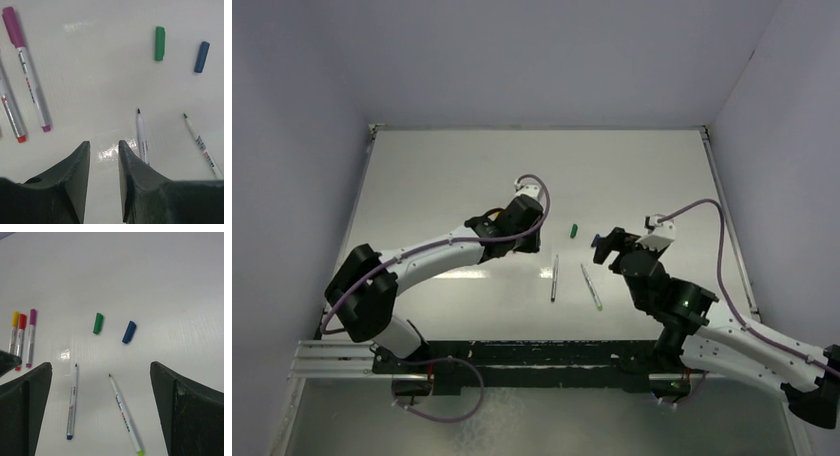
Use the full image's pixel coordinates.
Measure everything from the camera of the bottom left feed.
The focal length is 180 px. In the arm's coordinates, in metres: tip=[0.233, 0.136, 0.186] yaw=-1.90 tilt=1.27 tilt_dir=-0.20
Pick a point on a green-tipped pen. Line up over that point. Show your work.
Green-tipped pen: at (125, 416)
Where the gripper would land: (140, 390)
Gap right in the image ≈ -0.026 m
Gap up in the image ≈ -0.042 m
Image right, in the arm's axes = (cos(yaw), sin(yaw)) = (cos(-1.90), sin(-1.90)) = (-0.323, -0.946)
Image up, in the arm's axes = (-sin(yaw), cos(yaw)) = (0.946, -0.323)
Move = gap right * image right + gap up * image up = -0.026 * (-0.323, -0.946) + (-0.042) * (0.946, -0.323) = (-0.031, 0.038) m
New position = tip + move = (0.233, 0.136) + (-0.031, 0.038) = (0.202, 0.174) m
Length of the move = sqrt((-0.031)^2 + 0.038^2) = 0.049 m
Lined up already (within 0.02 m)? 0.049 >= 0.02, so no
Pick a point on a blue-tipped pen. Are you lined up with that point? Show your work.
Blue-tipped pen: at (72, 404)
Where the gripper would land: (140, 390)
Gap right in the image ≈ -0.124 m
Gap up in the image ≈ -0.020 m
Image right, in the arm's axes = (cos(yaw), sin(yaw)) = (cos(-1.90), sin(-1.90)) = (-0.323, -0.946)
Image up, in the arm's axes = (-sin(yaw), cos(yaw)) = (0.946, -0.323)
Move = gap right * image right + gap up * image up = -0.124 * (-0.323, -0.946) + (-0.020) * (0.946, -0.323) = (0.021, 0.124) m
New position = tip + move = (0.233, 0.136) + (0.021, 0.124) = (0.254, 0.260) m
Length of the move = sqrt(0.021^2 + 0.124^2) = 0.126 m
Lined up (within 0.02 m)? 0.126 >= 0.02, so no
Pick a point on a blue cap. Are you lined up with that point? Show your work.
Blue cap: at (129, 332)
Where the gripper would land: (140, 390)
Gap right in the image ≈ -0.010 m
Gap up in the image ≈ 0.101 m
Image right, in the arm's axes = (cos(yaw), sin(yaw)) = (cos(-1.90), sin(-1.90)) = (-0.323, -0.946)
Image up, in the arm's axes = (-sin(yaw), cos(yaw)) = (0.946, -0.323)
Move = gap right * image right + gap up * image up = -0.010 * (-0.323, -0.946) + 0.101 * (0.946, -0.323) = (0.099, -0.023) m
New position = tip + move = (0.233, 0.136) + (0.099, -0.023) = (0.332, 0.113) m
Length of the move = sqrt(0.099^2 + (-0.023)^2) = 0.102 m
Lined up (within 0.02 m)? 0.102 >= 0.02, so no
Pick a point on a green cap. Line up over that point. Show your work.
Green cap: at (97, 323)
Where the gripper would land: (140, 390)
Gap right in the image ≈ -0.072 m
Gap up in the image ≈ 0.130 m
Image right, in the arm's axes = (cos(yaw), sin(yaw)) = (cos(-1.90), sin(-1.90)) = (-0.323, -0.946)
Image up, in the arm's axes = (-sin(yaw), cos(yaw)) = (0.946, -0.323)
Move = gap right * image right + gap up * image up = -0.072 * (-0.323, -0.946) + 0.130 * (0.946, -0.323) = (0.146, 0.026) m
New position = tip + move = (0.233, 0.136) + (0.146, 0.026) = (0.379, 0.162) m
Length of the move = sqrt(0.146^2 + 0.026^2) = 0.148 m
Lined up already (within 0.02 m)? 0.148 >= 0.02, so no
